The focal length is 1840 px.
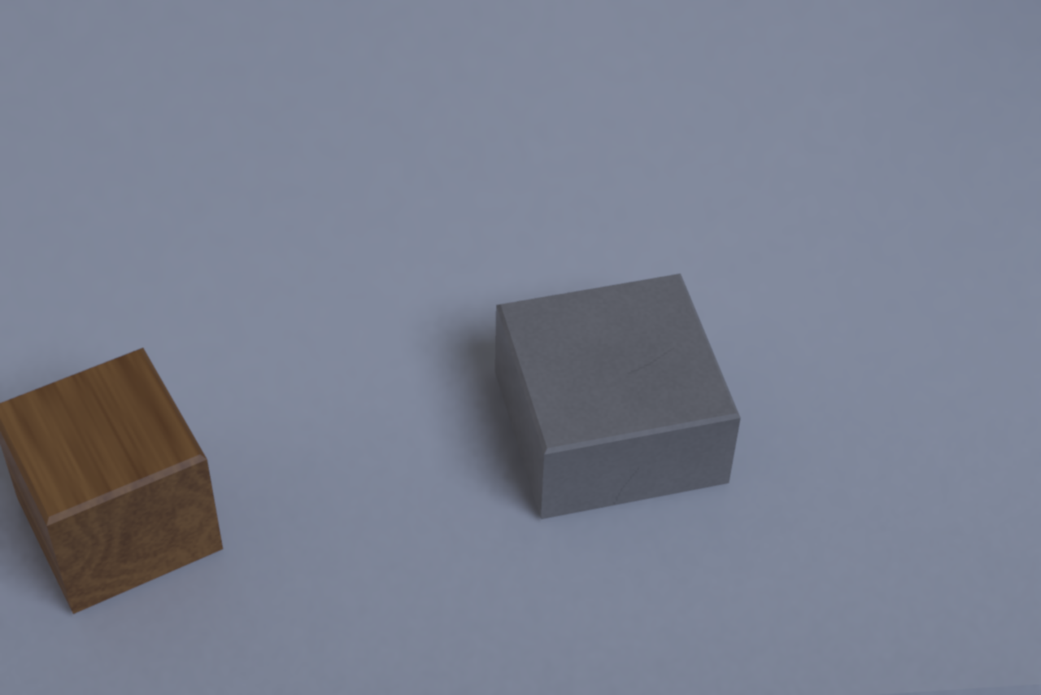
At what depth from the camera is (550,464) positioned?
301mm

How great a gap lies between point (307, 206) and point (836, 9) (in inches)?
5.02

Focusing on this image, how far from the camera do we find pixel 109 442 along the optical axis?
0.947 feet

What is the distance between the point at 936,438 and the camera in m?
0.33

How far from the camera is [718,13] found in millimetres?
402

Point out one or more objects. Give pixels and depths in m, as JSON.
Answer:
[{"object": "block", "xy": [614, 395], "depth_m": 0.306}]

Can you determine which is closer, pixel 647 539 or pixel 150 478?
pixel 150 478

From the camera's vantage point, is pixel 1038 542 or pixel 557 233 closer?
pixel 1038 542

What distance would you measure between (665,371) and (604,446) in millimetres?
18

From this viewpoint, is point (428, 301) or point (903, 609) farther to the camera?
point (428, 301)

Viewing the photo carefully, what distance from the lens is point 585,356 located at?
1.022ft

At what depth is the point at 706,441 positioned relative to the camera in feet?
1.01

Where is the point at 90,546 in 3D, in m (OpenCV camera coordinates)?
(-0.067, 0.031, 0.288)

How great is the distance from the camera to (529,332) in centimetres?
31.5

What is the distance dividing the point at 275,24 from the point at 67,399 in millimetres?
130

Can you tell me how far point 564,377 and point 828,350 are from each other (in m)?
0.06

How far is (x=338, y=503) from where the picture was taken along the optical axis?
12.37 inches

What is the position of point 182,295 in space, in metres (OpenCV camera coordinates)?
(-0.063, -0.010, 0.345)
